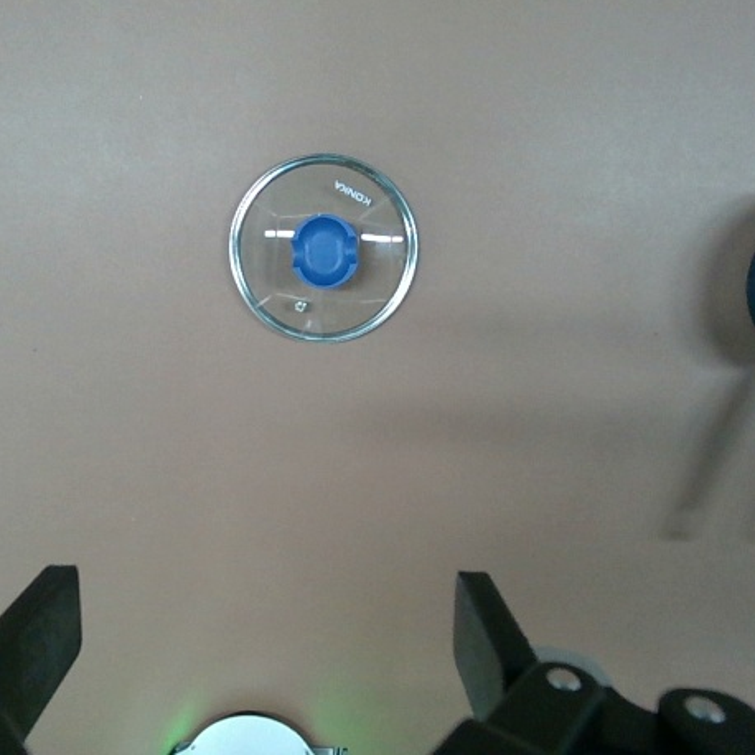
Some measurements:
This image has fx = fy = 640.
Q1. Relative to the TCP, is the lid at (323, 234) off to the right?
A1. yes

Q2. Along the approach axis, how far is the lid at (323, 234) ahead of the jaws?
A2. 38.5 centimeters ahead.

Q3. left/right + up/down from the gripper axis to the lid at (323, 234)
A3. Move the gripper 2.3 centimeters right and 13.9 centimeters up.

